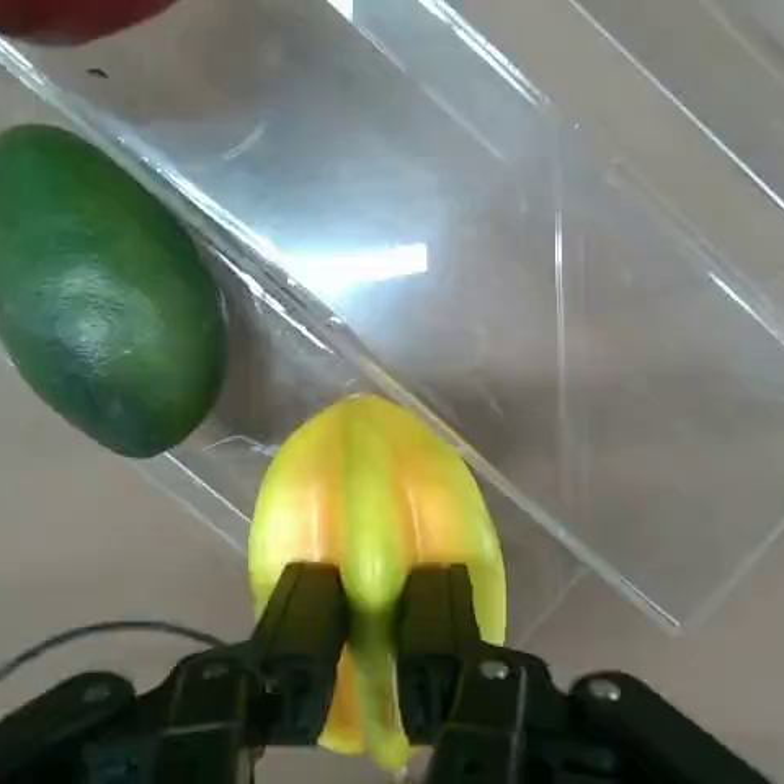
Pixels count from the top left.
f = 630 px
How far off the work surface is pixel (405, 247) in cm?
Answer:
Its height is 0.0 cm.
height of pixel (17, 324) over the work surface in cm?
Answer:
Its height is 8.1 cm.
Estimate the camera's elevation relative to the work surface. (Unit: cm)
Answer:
It's 24.5 cm up.
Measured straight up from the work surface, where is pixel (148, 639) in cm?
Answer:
Its height is 0.0 cm.
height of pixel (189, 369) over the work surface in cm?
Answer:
It's 7.3 cm up.
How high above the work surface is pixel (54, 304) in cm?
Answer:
It's 8.5 cm up.
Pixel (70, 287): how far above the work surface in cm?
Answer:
It's 8.5 cm up.
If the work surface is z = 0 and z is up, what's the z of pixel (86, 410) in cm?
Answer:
It's 7.9 cm up.
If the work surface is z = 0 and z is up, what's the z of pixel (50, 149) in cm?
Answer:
It's 6.8 cm up.
